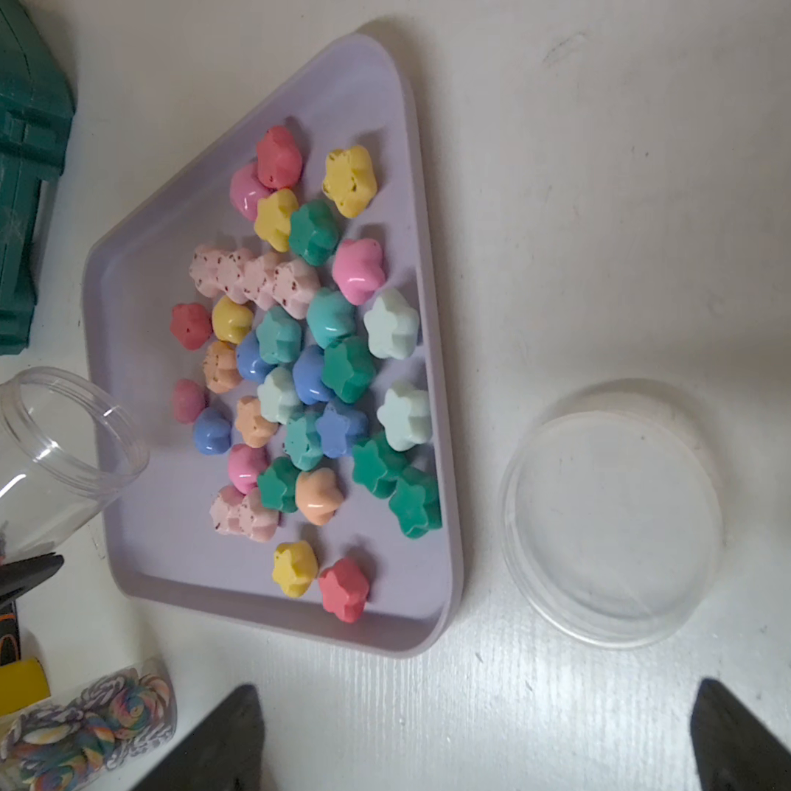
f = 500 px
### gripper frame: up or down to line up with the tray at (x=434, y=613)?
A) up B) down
B

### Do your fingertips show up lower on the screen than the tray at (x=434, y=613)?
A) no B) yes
B

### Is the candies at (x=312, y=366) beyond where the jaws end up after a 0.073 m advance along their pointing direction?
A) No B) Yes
B

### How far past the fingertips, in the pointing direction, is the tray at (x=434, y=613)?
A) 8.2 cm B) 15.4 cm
A

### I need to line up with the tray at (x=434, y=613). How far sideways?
1.3 cm to the left.

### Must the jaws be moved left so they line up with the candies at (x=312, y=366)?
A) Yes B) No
A

